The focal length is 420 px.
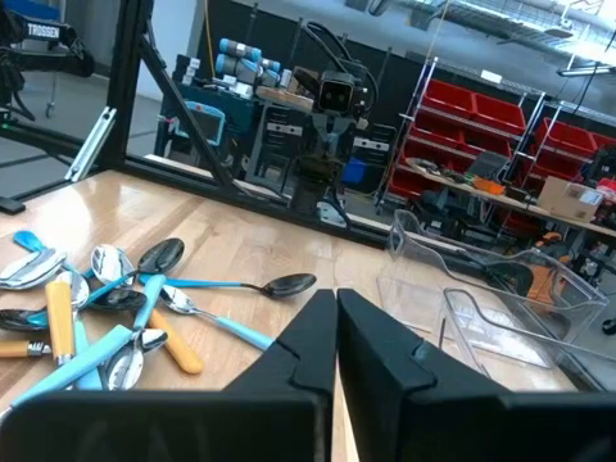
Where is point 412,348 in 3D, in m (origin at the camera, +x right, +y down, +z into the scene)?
(0.018, 0.020, 0.072)

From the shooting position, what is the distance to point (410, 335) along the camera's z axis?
7.8 cm

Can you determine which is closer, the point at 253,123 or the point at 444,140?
the point at 253,123

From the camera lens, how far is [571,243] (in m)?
3.049

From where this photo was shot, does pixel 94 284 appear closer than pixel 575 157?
Yes

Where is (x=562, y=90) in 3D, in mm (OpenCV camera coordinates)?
(2697, -1489, 4483)

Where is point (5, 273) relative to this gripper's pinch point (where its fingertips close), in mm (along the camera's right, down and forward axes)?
(-276, 20, 250)

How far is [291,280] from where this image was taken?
1.616 ft

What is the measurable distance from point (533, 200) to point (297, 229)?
2.739m

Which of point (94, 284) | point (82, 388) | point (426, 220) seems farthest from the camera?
point (426, 220)

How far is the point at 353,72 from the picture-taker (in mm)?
629

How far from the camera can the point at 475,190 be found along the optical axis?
2.810 meters

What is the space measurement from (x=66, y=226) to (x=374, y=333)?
20.18 inches

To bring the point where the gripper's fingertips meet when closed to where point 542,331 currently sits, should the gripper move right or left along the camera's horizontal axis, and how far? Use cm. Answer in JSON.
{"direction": "right", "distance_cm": 33.5}

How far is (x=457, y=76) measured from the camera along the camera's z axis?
421.1 centimetres

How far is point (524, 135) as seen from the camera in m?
4.136

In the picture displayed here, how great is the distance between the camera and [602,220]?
3044 mm

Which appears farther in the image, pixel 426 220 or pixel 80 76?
pixel 426 220

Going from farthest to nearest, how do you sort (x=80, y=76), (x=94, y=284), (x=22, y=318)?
(x=80, y=76)
(x=94, y=284)
(x=22, y=318)

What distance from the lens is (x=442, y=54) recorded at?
4394mm

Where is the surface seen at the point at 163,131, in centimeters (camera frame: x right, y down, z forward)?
(-93.9, -64.6, 267.0)

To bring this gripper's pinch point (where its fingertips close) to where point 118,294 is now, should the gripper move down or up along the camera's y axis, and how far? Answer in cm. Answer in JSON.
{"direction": "down", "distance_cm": 3.9}

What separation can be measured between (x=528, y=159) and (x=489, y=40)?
134.2cm

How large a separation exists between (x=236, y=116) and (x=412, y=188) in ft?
6.367

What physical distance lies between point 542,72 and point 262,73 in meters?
3.329

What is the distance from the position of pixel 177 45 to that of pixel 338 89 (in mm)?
3693

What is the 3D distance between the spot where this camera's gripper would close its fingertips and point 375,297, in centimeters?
47.7
